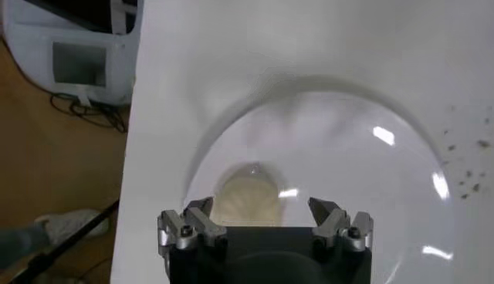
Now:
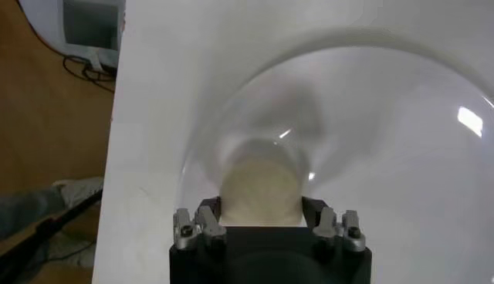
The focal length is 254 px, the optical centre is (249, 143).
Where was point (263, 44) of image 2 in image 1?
[242, 89]
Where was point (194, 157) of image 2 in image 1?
[193, 178]
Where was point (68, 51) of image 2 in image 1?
[56, 89]
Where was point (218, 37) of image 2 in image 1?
[207, 85]
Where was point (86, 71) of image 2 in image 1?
[73, 107]
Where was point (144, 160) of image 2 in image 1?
[152, 184]
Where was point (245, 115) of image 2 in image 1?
[231, 144]
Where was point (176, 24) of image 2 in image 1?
[174, 77]
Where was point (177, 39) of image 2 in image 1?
[175, 88]
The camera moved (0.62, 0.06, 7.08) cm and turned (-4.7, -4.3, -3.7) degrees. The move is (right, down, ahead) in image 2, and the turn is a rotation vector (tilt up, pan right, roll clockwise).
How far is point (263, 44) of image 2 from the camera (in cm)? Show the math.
Match in image 1: (242, 89)
Lens distortion: small
Corrected for the turn = (242, 89) rotated by (4.7, 4.3, 3.7) degrees = (265, 67)
Parallax in y = 67 - 44 = 23 px
Pixels from centre = 67 - 143 = -76 px
Depth = (focal length × move down - pixels from centre × move ahead) / parallax = (254 × 0.06 - (-76) × 7.08) / 23 = (15.24 - (-538.08)) / 23 = 553.32 / 23 = 24.1 cm
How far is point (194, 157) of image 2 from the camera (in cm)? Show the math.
Match in image 1: (193, 178)
Lens distortion: small
Corrected for the turn = (193, 178) rotated by (4.7, 4.3, 3.7) degrees = (212, 154)
Parallax in x = 212 - 194 = 18 px
Pixels from centre = 212 - 249 = -37 px
Depth = (focal length × move right - pixels from centre × move ahead) / parallax = (254 × 0.62 - (-37) × 7.08) / 18 = (157.48 - (-261.96)) / 18 = 419.44 / 18 = 23.3 cm
